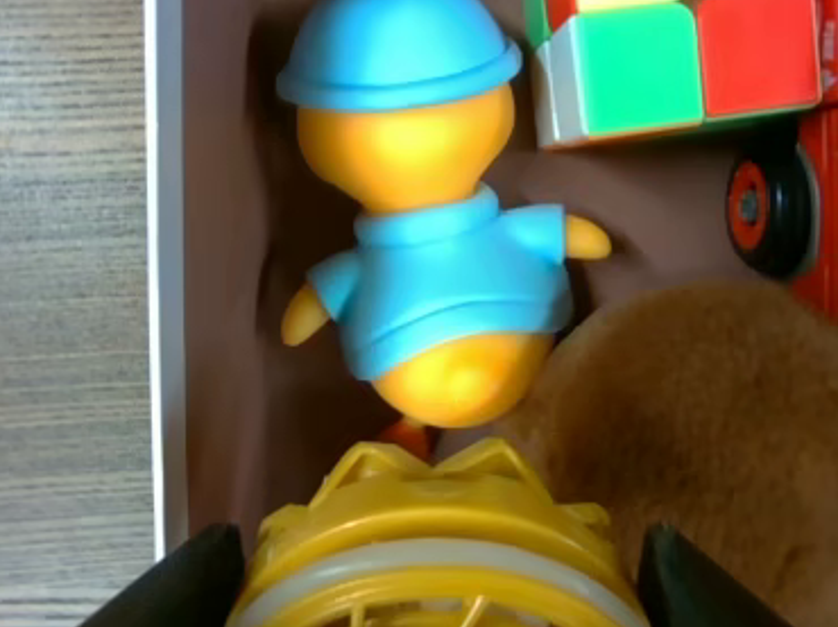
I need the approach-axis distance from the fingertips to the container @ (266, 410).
98 mm ahead.

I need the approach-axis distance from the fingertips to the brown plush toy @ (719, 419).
46 mm ahead.

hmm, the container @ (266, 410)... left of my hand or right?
From what I can see, left.

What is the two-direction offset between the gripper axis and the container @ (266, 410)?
You'd move 49 mm to the left and 44 mm down.

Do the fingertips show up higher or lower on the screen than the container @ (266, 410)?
The fingertips are lower in the image.

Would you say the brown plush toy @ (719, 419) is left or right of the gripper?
Going by the photo, right.

